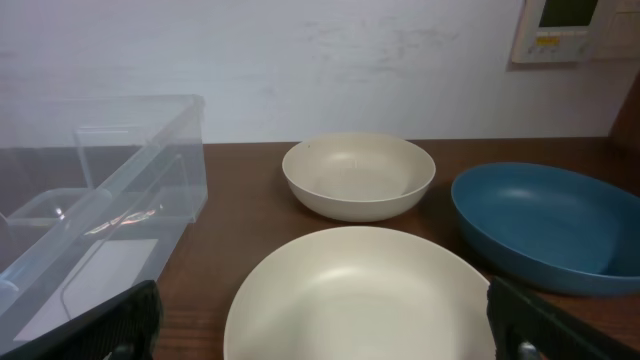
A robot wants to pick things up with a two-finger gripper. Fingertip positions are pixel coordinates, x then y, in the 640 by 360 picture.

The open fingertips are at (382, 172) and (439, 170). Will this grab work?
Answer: Yes

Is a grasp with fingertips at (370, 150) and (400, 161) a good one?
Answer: No

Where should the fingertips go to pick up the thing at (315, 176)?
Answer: [[273, 183], [323, 180]]

